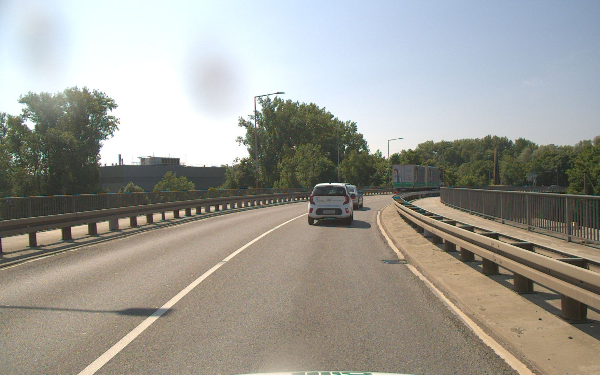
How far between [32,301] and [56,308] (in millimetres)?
556

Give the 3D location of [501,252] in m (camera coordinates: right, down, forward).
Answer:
(2.59, 0.86, 6.65)

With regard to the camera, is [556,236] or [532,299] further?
[556,236]

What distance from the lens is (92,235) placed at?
1393 cm

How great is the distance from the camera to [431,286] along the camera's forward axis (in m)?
7.46

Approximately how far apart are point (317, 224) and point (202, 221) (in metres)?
4.77

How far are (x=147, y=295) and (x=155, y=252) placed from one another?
14.5 ft

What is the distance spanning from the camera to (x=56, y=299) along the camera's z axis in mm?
6636

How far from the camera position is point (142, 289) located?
7.34 meters

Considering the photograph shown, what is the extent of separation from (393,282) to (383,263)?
1882mm

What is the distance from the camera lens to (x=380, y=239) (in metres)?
13.9

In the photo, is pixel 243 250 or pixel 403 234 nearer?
pixel 243 250

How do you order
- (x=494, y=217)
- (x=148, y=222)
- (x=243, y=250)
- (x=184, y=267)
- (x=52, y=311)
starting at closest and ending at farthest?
1. (x=52, y=311)
2. (x=184, y=267)
3. (x=243, y=250)
4. (x=494, y=217)
5. (x=148, y=222)

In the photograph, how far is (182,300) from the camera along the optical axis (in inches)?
259

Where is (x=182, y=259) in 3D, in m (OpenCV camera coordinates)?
(-2.46, 1.43, 10.09)

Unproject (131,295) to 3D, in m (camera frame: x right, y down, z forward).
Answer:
(-2.37, 1.45, 6.91)

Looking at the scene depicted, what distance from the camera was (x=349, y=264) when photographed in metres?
9.55

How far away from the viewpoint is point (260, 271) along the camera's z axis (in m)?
8.80

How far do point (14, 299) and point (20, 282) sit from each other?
132 centimetres

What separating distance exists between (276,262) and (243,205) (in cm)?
2371

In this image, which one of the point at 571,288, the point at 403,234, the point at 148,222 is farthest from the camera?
the point at 148,222

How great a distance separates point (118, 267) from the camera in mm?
9071

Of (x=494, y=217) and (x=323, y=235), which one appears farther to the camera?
(x=494, y=217)
